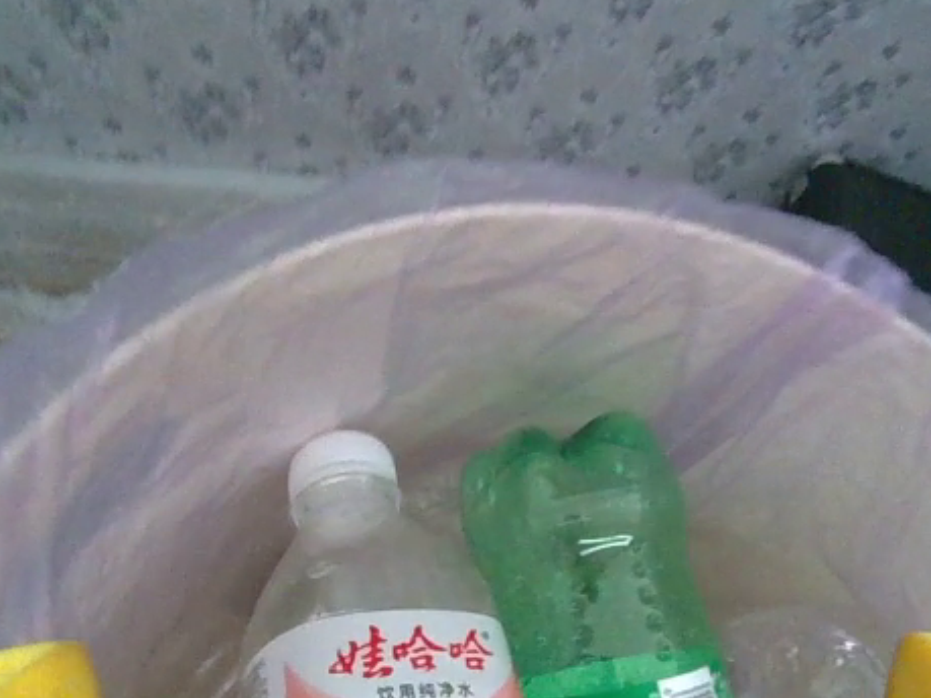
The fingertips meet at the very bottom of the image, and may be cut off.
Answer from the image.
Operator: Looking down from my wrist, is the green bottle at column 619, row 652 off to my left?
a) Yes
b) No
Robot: b)
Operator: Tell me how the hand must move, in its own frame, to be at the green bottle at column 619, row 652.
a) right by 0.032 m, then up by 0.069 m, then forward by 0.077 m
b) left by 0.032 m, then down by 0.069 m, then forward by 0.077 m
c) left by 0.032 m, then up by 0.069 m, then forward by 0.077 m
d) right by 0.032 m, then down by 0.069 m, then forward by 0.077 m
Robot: d)
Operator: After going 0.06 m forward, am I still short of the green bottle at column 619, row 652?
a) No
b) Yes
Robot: b)
